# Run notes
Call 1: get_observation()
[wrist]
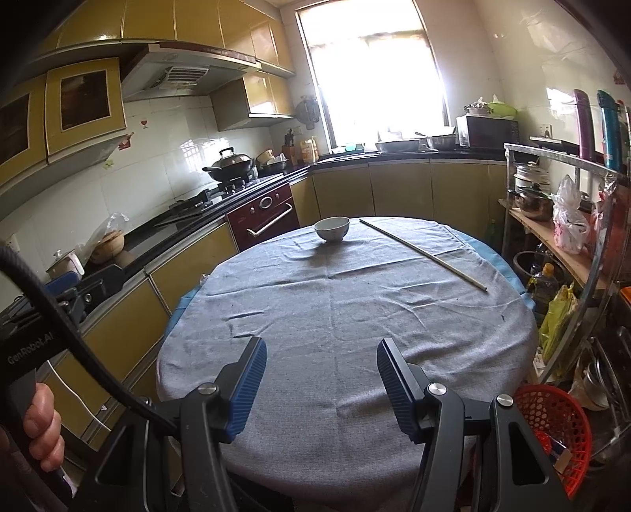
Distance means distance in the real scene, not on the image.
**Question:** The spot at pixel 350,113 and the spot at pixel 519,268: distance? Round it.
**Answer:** Approximately 76 inches.

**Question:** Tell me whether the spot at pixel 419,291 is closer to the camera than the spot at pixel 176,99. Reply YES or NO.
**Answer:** YES

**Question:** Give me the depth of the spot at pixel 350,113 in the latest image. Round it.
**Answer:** Its depth is about 73 inches.

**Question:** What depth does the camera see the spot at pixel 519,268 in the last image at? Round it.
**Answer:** 30 inches.

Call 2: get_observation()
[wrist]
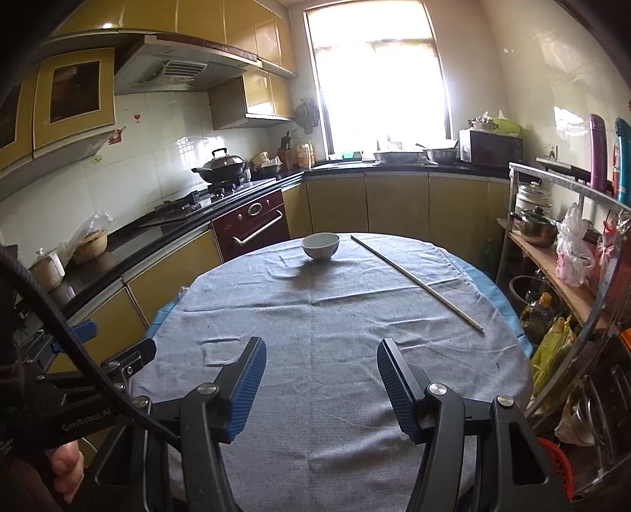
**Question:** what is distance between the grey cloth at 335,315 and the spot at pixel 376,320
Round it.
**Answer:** Just about 3 inches.

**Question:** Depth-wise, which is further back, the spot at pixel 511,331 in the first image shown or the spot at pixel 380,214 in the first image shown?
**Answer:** The spot at pixel 380,214 in the first image shown is the farther one.

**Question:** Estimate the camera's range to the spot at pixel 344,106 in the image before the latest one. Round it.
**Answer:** 72 inches from the camera.

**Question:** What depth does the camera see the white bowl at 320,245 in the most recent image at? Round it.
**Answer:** Depth: 29 inches.

